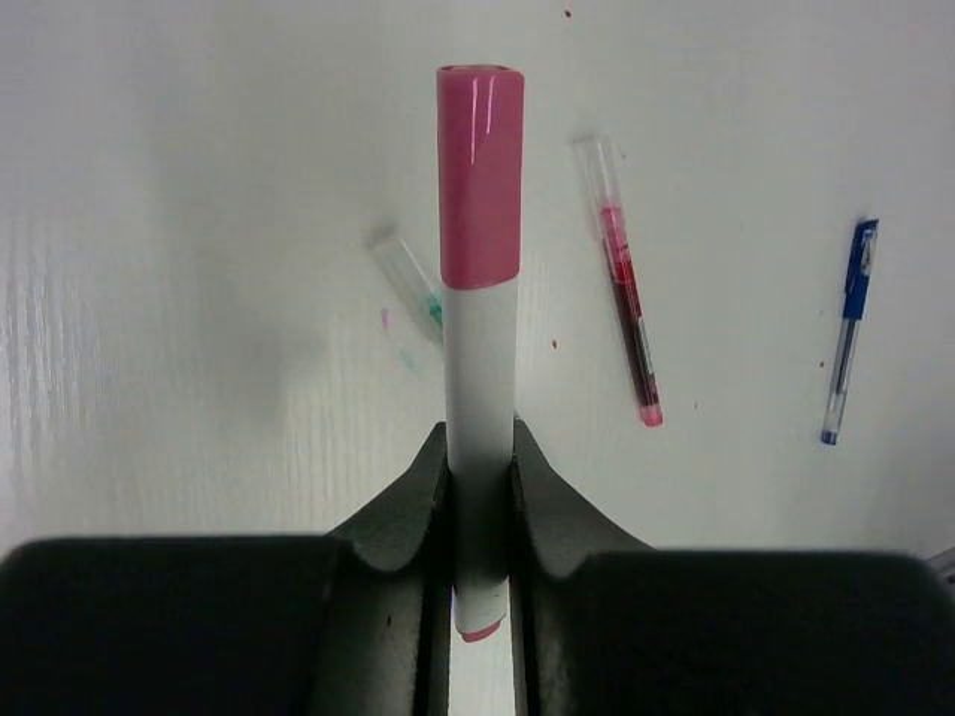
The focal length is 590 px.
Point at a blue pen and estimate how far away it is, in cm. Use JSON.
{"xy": [863, 242], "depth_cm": 37.2}
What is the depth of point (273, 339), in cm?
19.9
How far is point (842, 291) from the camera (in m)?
0.378
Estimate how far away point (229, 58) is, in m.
0.179
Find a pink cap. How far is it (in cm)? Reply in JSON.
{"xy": [479, 96], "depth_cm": 7.7}
